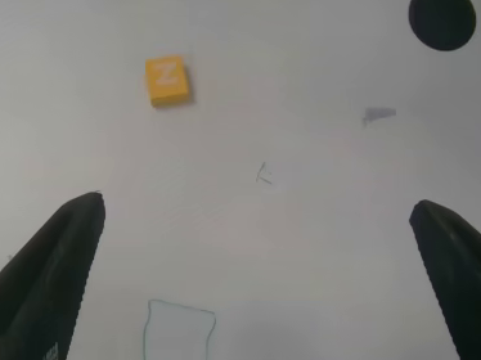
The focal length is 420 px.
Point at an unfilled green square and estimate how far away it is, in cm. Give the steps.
Location: (179, 338)
Endpoints: (144, 332), (207, 343)
Span in pixels = sqrt((207 - 144)**2 + (343 - 332)**2) = 64 px
True span ~ 4.7 cm
Distance from the camera = focal length * true span / span in pixels = 420 * 4.7 / 64 = 30.8 cm
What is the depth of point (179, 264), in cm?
31.0
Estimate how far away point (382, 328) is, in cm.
31.9
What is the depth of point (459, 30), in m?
0.345
